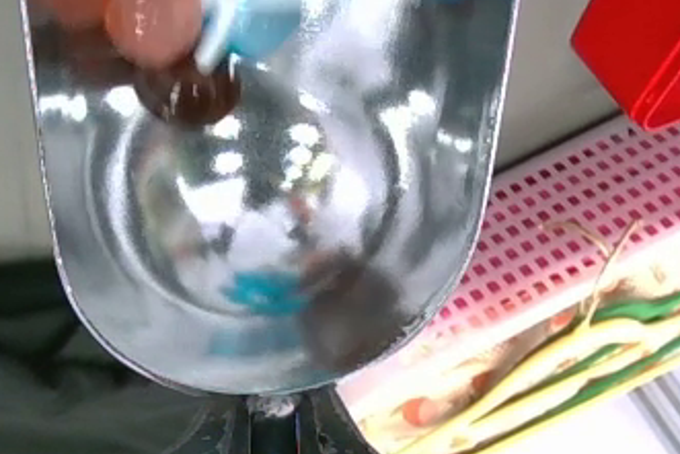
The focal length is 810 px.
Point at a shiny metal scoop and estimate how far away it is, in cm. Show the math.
Position in the image: (261, 251)
Opposite edges: (62, 271), (506, 66)
Apparent size = √((506 - 62)² + (271 - 66)²) = 489 px
Real size ≈ 7.0 cm
Depth = focal length × real size / apparent size = 810 × 7.0 / 489 = 11.6 cm
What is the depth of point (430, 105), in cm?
11.8
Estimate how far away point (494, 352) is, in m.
0.492
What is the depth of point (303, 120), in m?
0.117
